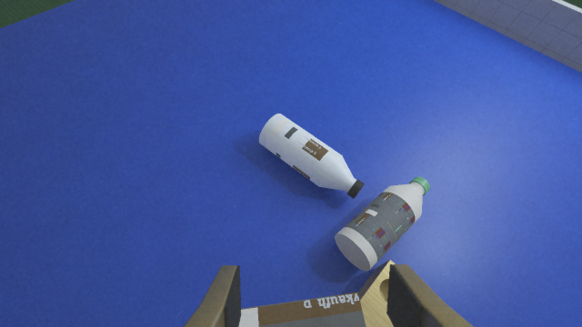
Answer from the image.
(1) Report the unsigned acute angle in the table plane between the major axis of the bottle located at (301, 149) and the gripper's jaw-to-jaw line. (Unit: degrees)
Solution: Approx. 39 degrees
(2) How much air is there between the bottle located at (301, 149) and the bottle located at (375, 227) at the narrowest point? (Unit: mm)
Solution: Approx. 22 millimeters
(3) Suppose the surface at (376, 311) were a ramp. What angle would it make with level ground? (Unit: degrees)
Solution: Approx. 0 degrees
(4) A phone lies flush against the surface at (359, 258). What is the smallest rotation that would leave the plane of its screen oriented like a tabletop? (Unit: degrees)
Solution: Approx. 90 degrees
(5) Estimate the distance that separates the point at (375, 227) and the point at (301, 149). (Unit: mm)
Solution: Approx. 161 millimeters
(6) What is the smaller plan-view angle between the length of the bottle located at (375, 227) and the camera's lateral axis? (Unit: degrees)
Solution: Approx. 41 degrees
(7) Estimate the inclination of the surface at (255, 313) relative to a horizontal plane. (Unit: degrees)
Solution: Approx. 0 degrees
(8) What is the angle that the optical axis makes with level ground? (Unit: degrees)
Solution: Approx. 59 degrees
